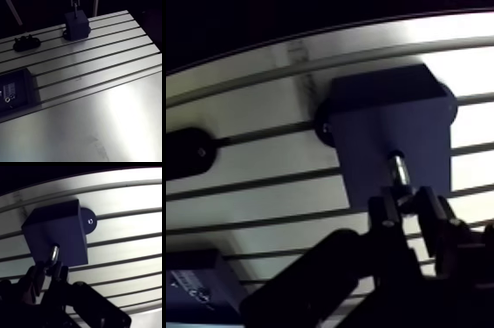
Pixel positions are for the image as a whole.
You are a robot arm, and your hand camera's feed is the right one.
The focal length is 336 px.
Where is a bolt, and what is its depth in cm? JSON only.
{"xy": [398, 172], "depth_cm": 19.6}
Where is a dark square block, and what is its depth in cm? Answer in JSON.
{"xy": [391, 118], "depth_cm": 20.1}
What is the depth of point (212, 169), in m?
0.306
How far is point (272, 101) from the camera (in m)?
0.269
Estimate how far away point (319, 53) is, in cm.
24.6
